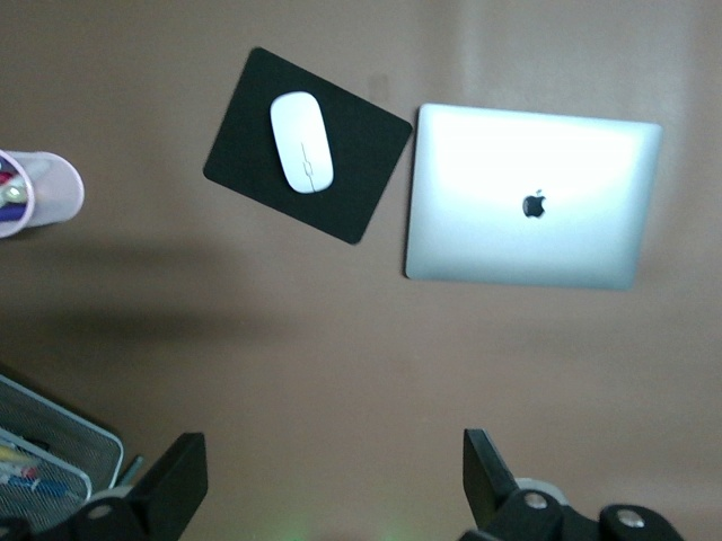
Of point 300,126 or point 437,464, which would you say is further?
point 437,464

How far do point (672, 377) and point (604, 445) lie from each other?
0.138 m

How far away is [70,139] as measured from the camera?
0.501 metres

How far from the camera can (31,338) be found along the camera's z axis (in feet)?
1.803

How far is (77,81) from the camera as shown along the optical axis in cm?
48.8

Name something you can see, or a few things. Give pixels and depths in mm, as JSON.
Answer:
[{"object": "silver-grey laptop", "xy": [530, 197], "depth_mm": 540}]

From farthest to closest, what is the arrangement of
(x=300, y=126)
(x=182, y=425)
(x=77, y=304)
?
(x=182, y=425)
(x=77, y=304)
(x=300, y=126)

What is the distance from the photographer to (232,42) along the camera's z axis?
489 mm

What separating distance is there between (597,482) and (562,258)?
0.354 m

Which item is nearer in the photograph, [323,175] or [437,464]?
[323,175]

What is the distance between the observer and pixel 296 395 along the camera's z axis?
1.927 feet

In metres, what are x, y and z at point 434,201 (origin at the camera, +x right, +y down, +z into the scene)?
(0.086, -0.090, 0.534)

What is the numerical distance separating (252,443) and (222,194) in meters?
0.338

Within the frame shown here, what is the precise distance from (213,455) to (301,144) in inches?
17.09

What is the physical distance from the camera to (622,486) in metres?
0.649

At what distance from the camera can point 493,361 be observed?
59.3 centimetres

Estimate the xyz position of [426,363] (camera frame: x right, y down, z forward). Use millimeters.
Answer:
(84, 119, 588)

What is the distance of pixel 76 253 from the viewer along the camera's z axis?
0.530 metres
